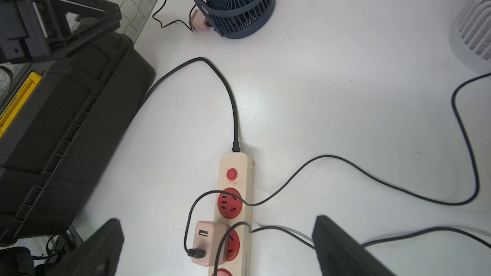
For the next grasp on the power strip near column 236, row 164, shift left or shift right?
Right.

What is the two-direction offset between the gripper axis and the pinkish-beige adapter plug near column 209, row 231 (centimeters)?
Left by 0.9 centimeters; down by 13.6 centimeters.

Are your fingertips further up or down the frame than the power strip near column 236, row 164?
Down.

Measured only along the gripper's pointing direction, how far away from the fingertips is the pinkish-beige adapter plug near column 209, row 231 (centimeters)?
9.5 centimeters.

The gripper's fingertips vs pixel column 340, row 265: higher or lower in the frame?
Higher.

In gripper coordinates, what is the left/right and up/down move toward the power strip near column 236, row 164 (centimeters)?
Right by 2.8 centimeters; down by 11.5 centimeters.

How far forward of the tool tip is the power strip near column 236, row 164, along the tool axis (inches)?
7.1 inches.

